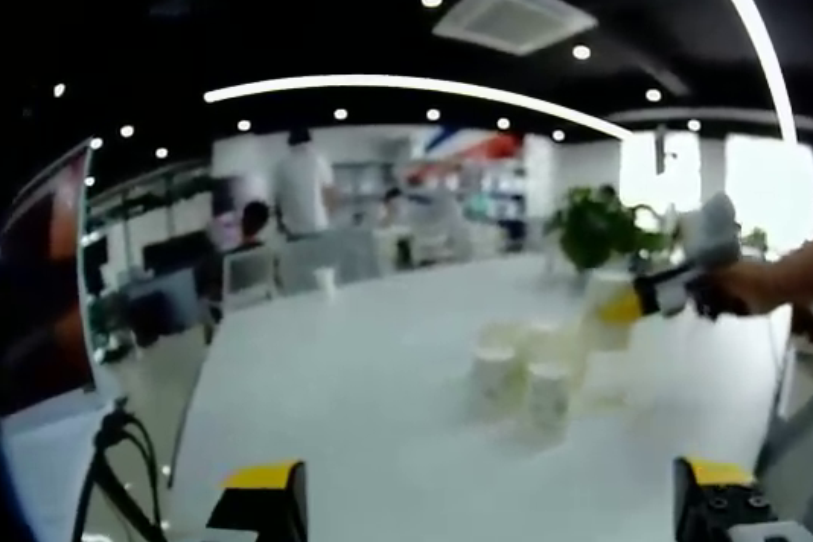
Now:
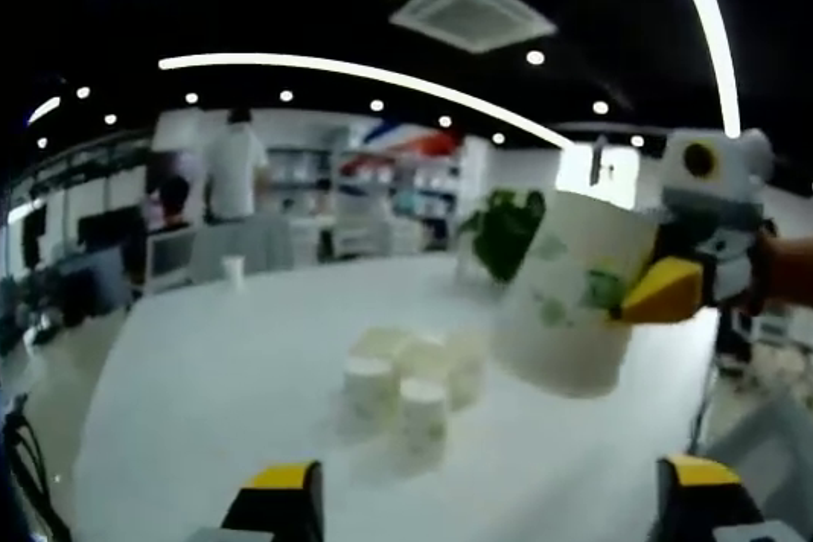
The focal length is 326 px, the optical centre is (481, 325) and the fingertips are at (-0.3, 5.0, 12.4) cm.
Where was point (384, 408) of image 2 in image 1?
[509, 389]
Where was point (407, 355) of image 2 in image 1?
[526, 341]
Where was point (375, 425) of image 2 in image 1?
[501, 404]
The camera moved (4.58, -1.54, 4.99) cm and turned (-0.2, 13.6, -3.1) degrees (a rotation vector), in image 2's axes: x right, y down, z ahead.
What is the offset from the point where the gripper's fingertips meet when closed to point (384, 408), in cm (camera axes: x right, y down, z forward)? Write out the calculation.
In image 1: (509, 389)
Lens distortion: too large to triangulate
Depth by eye ≈ 34.1 cm
Right of the camera ≈ -10.8 cm
Down from the camera ≈ 9.2 cm
From the fingertips = (right, down, depth) - fingertips = (-10.8, 9.2, 34.1) - (-0.3, 5.0, 12.4) = (-10.5, 4.2, 21.7) cm
Would the fingertips close on that exact spot? no
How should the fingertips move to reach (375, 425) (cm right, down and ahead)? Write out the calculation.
In image 1: (501, 404)
Lens distortion: too large to triangulate
Depth by eye ≈ 34.3 cm
Right of the camera ≈ -12.1 cm
Down from the camera ≈ 11.3 cm
From the fingertips = (right, down, depth) - fingertips = (-12.1, 11.3, 34.3) - (-0.3, 5.0, 12.4) = (-11.8, 6.3, 21.9) cm
Would the fingertips close on that exact spot? no
